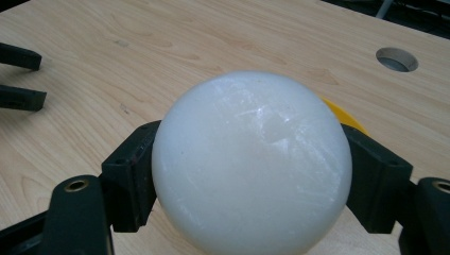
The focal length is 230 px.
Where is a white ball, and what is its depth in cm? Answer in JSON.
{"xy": [252, 158], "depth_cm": 6.7}
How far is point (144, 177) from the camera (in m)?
0.074
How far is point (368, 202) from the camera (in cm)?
7.2
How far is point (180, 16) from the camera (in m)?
0.365
